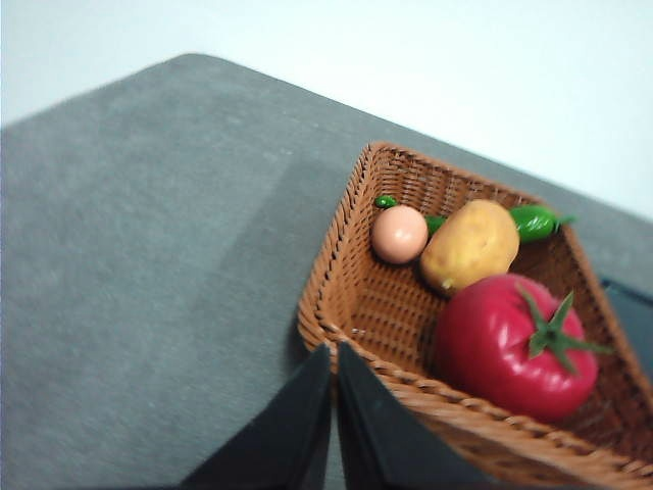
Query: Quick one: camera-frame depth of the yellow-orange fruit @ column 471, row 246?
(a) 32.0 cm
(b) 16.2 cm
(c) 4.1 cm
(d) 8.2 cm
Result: (a)
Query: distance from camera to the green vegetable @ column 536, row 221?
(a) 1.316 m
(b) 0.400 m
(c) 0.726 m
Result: (b)
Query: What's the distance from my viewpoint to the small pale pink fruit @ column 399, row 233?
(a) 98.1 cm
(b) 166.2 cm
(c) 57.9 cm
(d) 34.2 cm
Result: (d)
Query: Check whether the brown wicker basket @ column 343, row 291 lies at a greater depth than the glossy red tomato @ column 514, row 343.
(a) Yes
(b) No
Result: (a)
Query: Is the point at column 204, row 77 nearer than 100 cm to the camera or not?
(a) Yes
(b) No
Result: (a)
